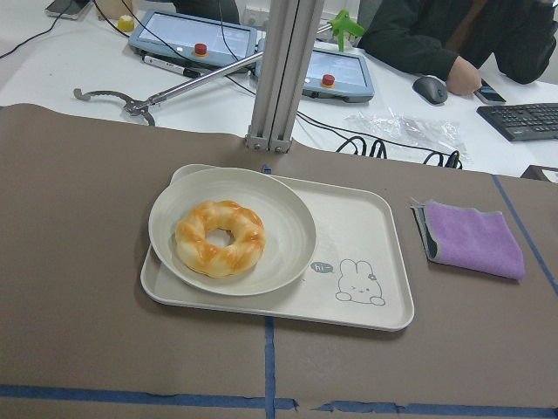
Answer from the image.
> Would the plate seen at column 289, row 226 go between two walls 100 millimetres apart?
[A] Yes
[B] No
[B]
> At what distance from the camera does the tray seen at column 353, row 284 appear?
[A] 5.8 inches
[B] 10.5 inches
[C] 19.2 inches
[C]
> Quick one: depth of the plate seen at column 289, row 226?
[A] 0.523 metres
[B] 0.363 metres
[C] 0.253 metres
[A]
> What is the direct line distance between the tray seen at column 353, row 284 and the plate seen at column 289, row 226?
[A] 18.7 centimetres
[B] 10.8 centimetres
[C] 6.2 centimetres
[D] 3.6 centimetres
[B]
